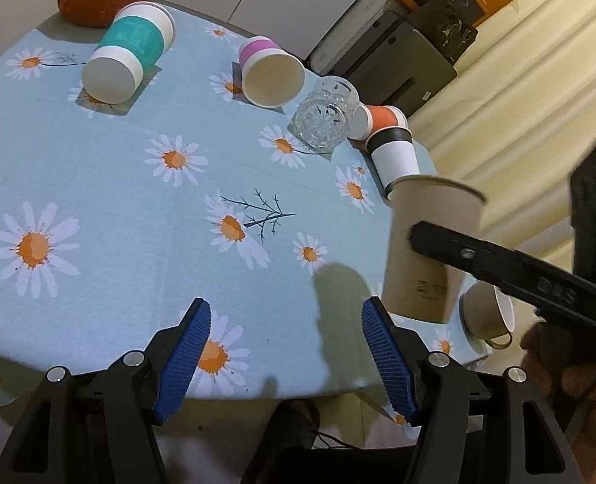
Which is the far one, pixel (408,101) or pixel (112,95)? Answer: Pixel (408,101)
How far into the scene is the tabletop at (147,208), counting from the camera? Round it. Answer: Approx. 18 cm
Compute the norm of the vector from pixel (408,101) to pixel (478,72). Round it. Answer: Approx. 38 cm
Of pixel (143,163) and pixel (384,349), which has the smaller depth? Answer: Pixel (384,349)
